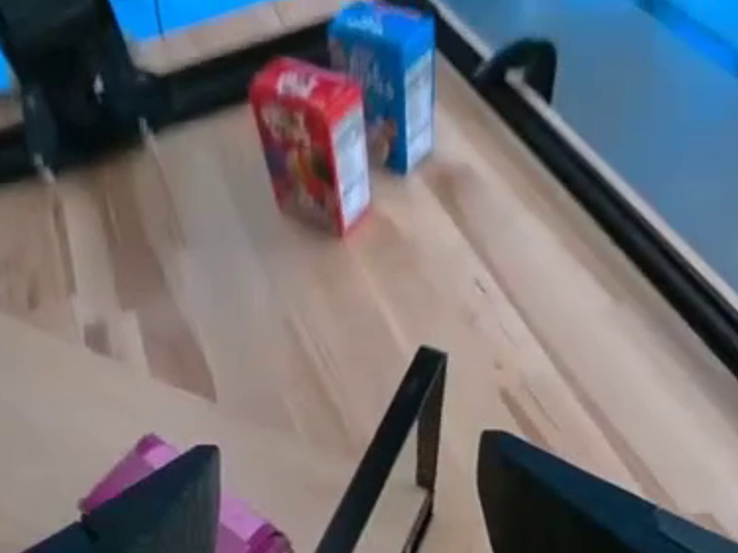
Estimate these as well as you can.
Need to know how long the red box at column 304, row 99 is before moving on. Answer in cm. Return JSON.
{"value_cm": 12.5}
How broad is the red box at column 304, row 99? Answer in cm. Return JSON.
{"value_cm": 7.9}
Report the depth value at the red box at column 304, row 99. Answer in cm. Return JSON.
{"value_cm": 44.0}
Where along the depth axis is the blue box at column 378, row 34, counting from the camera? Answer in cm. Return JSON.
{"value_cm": 47.2}
